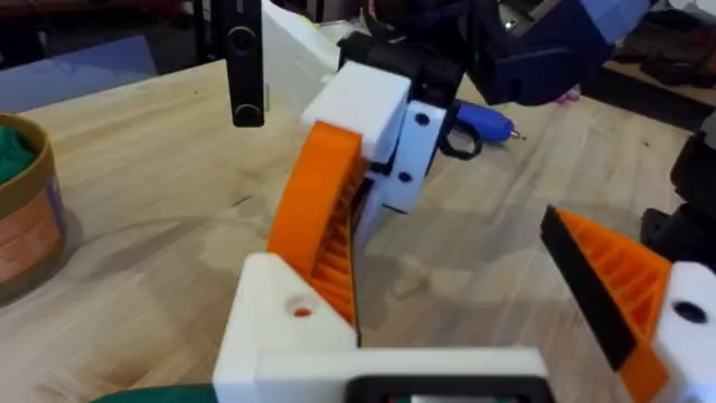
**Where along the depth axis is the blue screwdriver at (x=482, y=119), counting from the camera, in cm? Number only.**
60.4

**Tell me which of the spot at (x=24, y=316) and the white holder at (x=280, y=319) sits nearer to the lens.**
white holder at (x=280, y=319)

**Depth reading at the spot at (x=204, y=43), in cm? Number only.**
266.9

